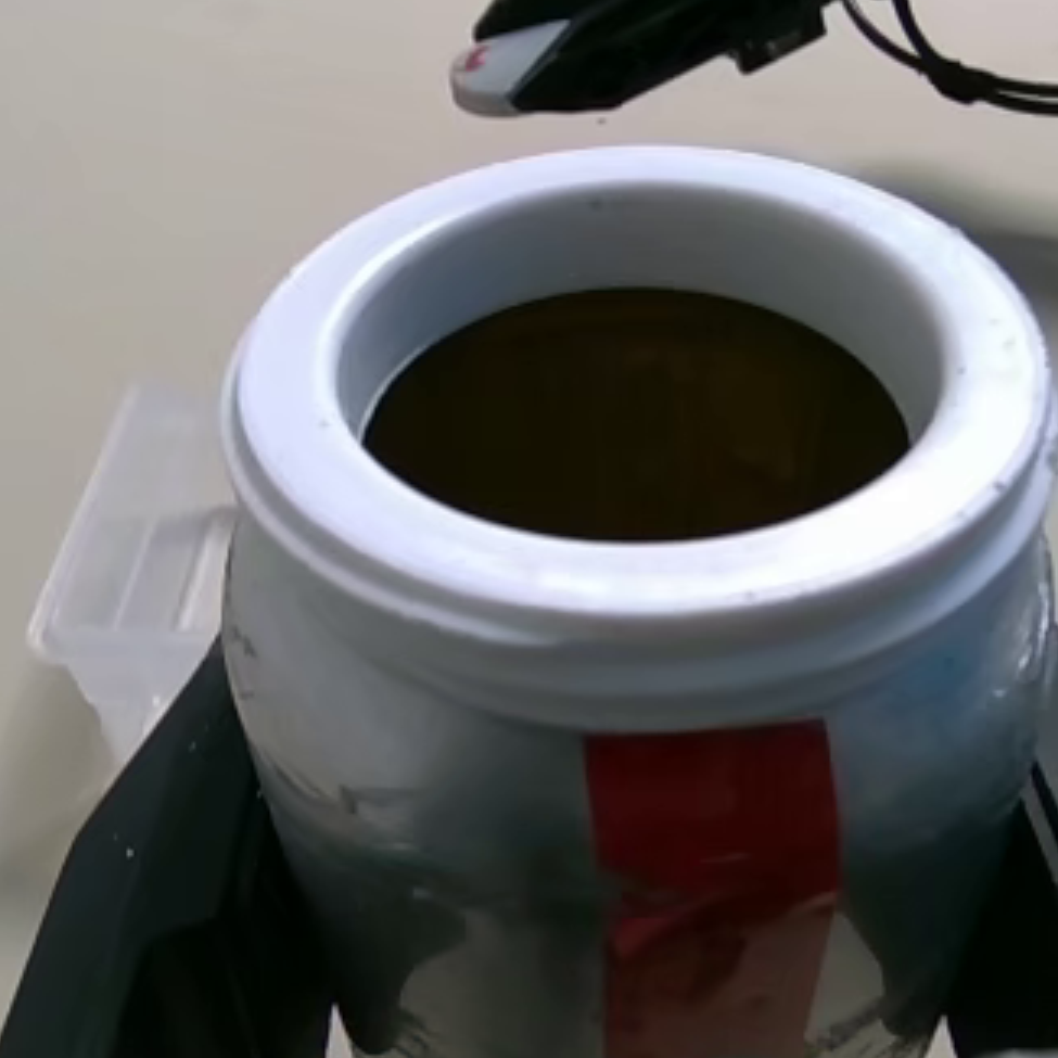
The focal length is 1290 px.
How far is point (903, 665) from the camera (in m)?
0.068
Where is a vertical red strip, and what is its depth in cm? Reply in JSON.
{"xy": [717, 831], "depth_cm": 6.8}
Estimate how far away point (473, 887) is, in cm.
7.4
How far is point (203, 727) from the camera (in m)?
0.095
